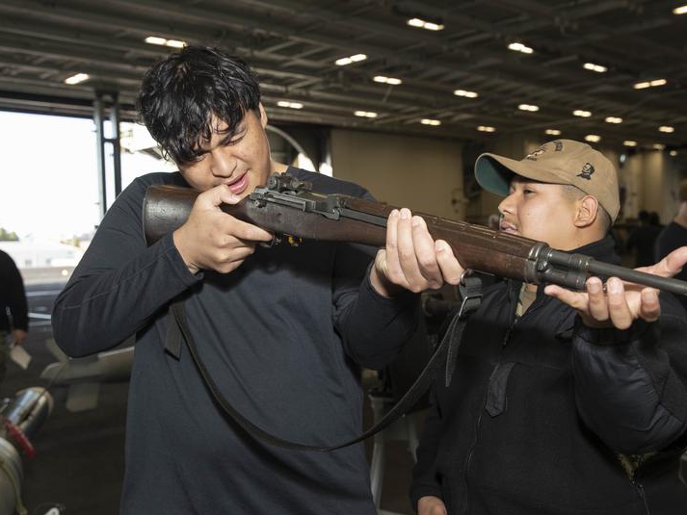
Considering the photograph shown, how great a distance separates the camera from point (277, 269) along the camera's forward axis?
166 centimetres

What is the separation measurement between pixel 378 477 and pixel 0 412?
8.34 feet

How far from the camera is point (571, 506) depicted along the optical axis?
1867 mm

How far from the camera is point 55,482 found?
5.77 metres

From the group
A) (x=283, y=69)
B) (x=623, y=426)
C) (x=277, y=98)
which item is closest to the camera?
(x=623, y=426)

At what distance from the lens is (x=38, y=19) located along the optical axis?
12148 millimetres

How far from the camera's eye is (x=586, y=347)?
4.60 feet

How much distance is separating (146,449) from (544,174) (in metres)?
1.29

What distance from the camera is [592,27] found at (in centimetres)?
1326

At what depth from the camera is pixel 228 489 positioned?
156 centimetres

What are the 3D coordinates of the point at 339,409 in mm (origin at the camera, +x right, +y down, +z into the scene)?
(-8, 334, 1605)

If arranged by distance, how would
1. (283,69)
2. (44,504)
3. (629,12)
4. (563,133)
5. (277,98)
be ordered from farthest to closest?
(563,133) > (277,98) > (283,69) > (629,12) > (44,504)

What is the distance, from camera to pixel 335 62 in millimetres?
15290

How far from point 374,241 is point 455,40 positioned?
13.2 m

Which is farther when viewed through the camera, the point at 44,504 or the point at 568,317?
the point at 44,504

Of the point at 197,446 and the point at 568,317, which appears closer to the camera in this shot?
the point at 197,446

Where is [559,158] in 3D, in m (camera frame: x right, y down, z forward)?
(0.64, -0.29, 2.14)

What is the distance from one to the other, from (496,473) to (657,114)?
23.1 m

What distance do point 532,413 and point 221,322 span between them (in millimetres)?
899

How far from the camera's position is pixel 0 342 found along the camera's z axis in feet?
23.5

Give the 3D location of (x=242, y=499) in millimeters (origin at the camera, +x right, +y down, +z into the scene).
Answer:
(-214, 513, 1554)

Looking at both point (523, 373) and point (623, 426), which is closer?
point (623, 426)

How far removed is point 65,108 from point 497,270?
1813cm
